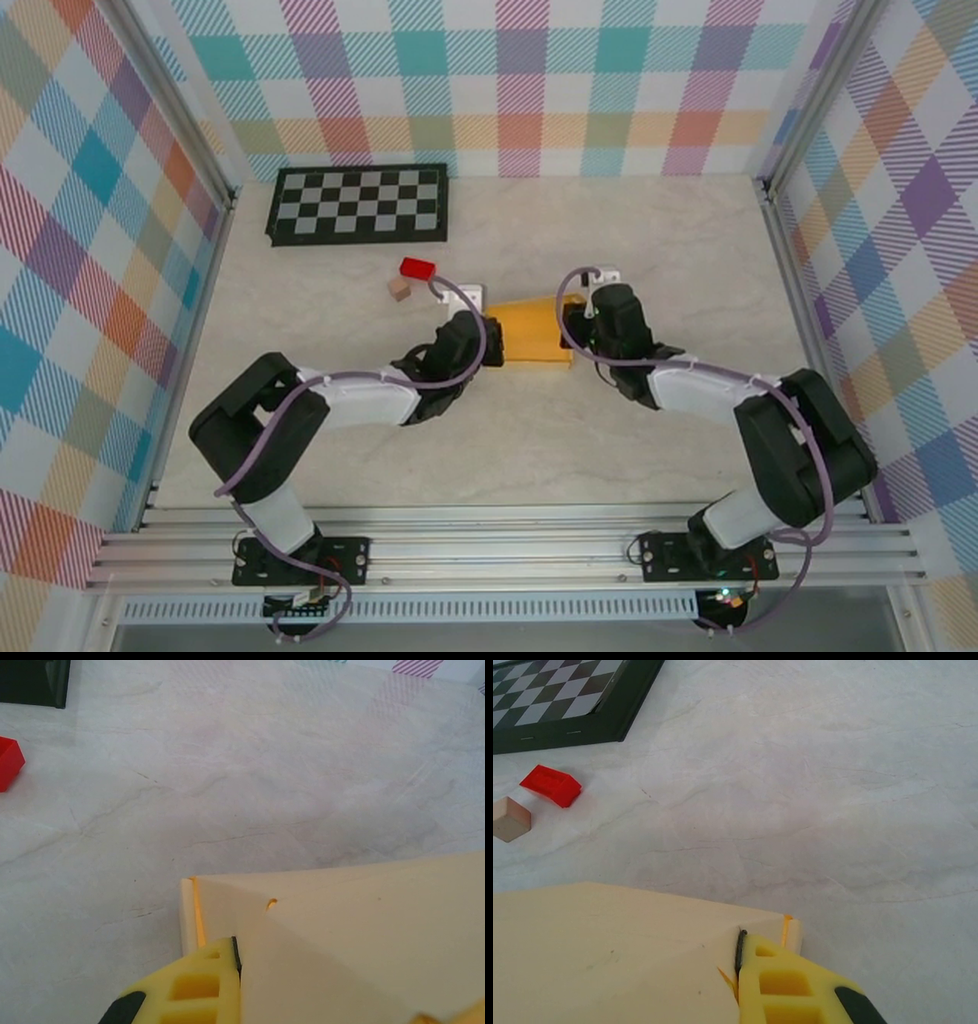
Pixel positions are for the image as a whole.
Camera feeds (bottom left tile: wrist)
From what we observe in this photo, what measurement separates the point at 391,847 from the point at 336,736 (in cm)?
14.9

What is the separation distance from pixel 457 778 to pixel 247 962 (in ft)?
1.319

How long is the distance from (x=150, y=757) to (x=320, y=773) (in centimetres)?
16.1

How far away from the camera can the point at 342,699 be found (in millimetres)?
402

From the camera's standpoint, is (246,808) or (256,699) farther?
(256,699)

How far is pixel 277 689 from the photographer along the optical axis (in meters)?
0.373

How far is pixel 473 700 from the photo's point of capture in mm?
521

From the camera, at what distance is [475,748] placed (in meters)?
0.422

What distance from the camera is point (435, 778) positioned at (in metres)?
0.352

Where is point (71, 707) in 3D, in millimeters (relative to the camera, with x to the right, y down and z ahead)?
(-149, -118, 264)

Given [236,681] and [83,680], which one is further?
[236,681]

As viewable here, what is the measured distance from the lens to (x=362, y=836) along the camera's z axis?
0.878 feet

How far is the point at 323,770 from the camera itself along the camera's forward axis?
0.306 m

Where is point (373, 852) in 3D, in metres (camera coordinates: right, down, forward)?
(0.112, 0.008, 0.260)

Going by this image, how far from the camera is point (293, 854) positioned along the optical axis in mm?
236

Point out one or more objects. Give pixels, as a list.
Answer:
- small red block [6, 762]

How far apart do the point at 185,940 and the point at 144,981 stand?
0.101 m

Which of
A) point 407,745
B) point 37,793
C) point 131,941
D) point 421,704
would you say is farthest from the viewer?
point 421,704
